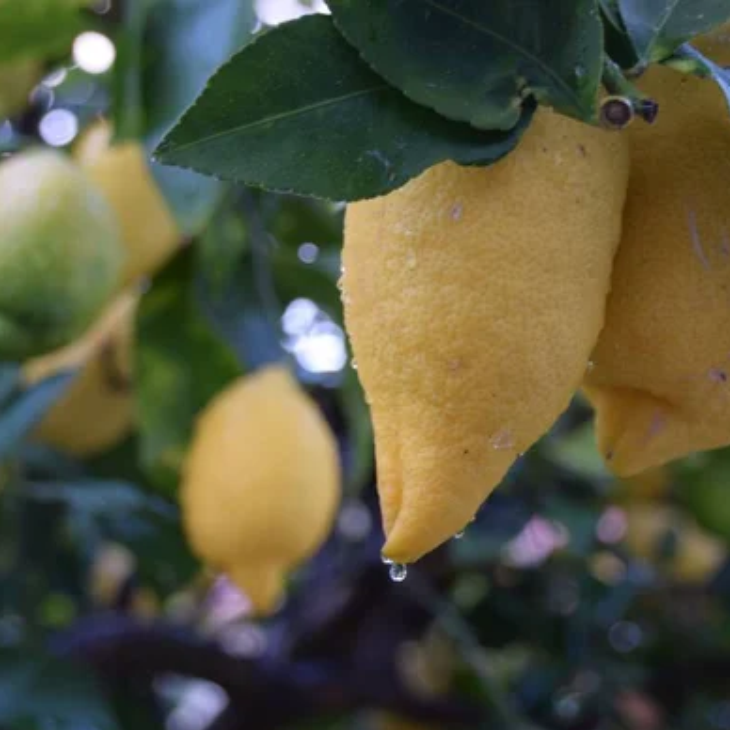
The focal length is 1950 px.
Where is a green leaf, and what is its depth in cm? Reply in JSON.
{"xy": [318, 121], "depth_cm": 43.7}
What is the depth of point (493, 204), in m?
0.432
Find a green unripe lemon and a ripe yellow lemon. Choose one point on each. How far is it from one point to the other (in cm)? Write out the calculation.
Green unripe lemon: pixel (27, 256), depth ≈ 70.9 cm
Ripe yellow lemon: pixel (698, 275), depth ≈ 45.2 cm
Offset in the image plane ≈ 21.7 cm
Depth offset = 70.9 - 45.2 = 25.7 cm
Total distance = sqrt(offset in the image plane^2 + depth offset^2) = sqrt(21.7^2 + 25.7^2) = 33.6 cm
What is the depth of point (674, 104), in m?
0.464
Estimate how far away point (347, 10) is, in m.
0.431
